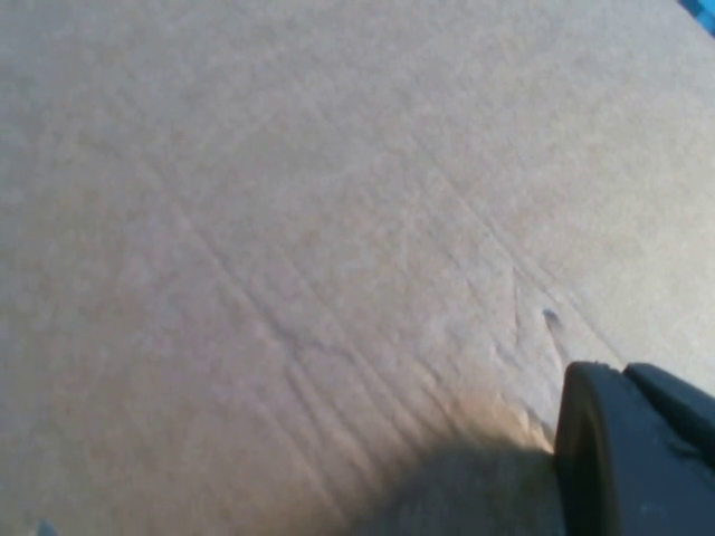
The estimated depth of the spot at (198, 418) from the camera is 3 in.
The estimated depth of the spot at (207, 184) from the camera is 3 in.
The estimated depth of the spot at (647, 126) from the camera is 5 in.
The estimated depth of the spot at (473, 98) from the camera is 5 in.
